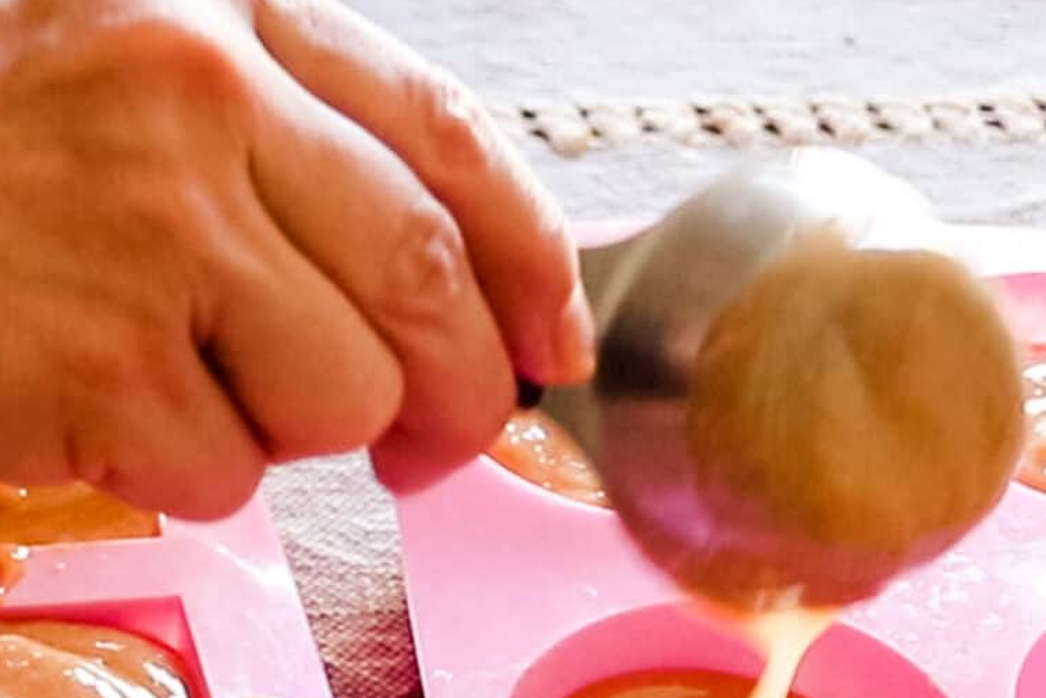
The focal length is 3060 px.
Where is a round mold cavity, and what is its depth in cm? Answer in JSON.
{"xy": [819, 677], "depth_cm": 49.8}
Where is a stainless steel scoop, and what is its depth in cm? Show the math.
Pixel: (673, 330)
Edge pixels: (627, 527), (793, 155)
Size in pixels = √((793 − 627)² + (527 − 155)²) = 407 px
True size ≈ 5.3 cm
Distance from the camera = focal length × true size / size in pixels = 3060 × 5.3 / 407 = 39.8 cm
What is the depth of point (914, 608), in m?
0.49
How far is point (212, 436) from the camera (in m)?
0.36
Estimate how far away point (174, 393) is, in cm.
36.0
